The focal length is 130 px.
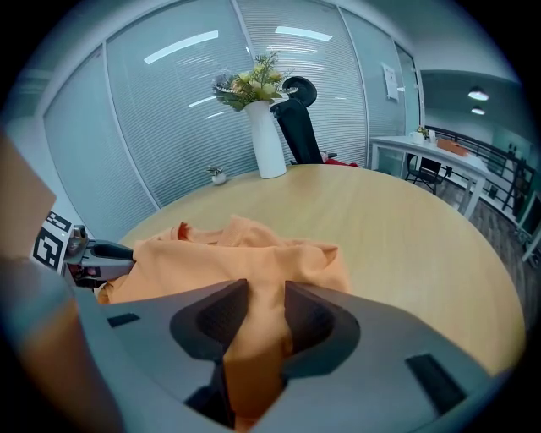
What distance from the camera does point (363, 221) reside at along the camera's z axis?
0.154 m

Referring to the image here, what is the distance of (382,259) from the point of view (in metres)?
0.104

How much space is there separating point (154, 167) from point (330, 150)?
149.7 cm

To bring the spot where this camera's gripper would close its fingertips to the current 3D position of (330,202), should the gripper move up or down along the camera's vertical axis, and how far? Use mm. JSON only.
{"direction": "up", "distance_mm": 82}

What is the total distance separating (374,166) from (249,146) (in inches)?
46.56

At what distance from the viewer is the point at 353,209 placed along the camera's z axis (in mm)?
182

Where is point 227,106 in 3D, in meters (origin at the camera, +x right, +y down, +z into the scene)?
(-0.273, -0.773, 0.695)

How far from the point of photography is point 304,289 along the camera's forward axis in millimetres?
87

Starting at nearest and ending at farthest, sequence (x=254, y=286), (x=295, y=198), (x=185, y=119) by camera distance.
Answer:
(x=254, y=286)
(x=295, y=198)
(x=185, y=119)

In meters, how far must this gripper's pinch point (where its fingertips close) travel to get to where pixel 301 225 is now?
0.104

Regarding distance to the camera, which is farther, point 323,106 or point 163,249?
point 323,106

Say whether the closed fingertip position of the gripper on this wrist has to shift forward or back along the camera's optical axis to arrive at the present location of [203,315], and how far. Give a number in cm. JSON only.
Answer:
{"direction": "back", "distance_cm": 5.1}

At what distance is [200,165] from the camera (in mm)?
849

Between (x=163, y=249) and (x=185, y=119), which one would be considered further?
(x=185, y=119)

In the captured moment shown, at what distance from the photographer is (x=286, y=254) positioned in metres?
0.112

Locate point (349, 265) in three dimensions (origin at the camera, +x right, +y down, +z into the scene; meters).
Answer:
(0.084, 0.047, 0.113)

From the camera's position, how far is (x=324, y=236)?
15.4 centimetres

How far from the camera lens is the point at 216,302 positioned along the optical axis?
6.8 cm

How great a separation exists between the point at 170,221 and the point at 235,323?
1.192 feet

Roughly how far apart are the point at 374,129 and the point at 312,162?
1346 mm

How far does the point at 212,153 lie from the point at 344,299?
3.400 ft

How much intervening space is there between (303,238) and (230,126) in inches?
38.06

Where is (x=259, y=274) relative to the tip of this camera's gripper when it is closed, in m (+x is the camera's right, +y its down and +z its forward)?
(-0.001, -0.001, 0.007)

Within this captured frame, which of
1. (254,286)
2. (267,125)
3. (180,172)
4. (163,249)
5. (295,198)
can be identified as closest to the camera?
(254,286)

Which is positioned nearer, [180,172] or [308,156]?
[308,156]

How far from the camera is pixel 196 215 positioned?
310 millimetres

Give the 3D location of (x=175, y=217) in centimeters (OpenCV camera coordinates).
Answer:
(-28.2, -0.3, 34.2)
